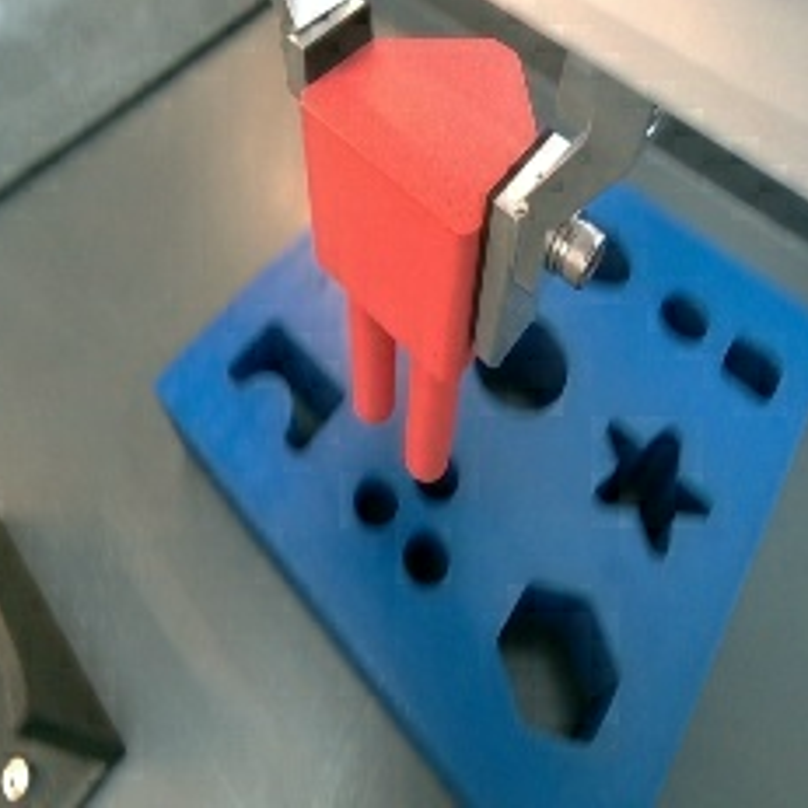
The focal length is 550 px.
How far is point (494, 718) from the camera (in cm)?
18.6
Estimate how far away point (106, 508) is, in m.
0.27
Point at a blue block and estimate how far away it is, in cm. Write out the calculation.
Position in the image: (708, 393)
Edges: (334, 633), (775, 288)
Span in the image = √((775 - 334)² + (633 - 288)²) = 560 px
Physical span ≈ 24.0 cm
Depth = focal length · physical span / span in the image = 550 · 24.0 / 560 = 23.6 cm
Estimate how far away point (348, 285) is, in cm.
14.9
